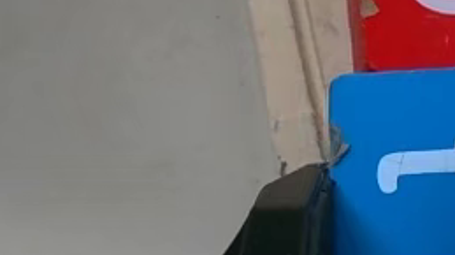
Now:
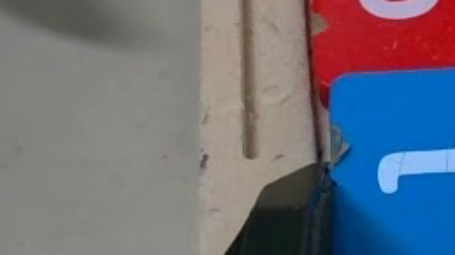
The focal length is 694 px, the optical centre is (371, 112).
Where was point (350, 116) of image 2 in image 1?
moved
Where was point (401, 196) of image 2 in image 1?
moved
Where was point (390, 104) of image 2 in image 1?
moved
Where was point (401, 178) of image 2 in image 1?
moved
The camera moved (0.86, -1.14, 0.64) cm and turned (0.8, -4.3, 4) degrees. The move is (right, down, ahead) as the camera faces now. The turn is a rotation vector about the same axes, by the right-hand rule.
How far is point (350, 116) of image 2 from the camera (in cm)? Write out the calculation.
In image 1: it moved, so can't triangulate
Depth by eye: about 9.6 cm
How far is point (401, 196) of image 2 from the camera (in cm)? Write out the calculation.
In image 1: it moved, so can't triangulate
Depth by eye: about 9.0 cm
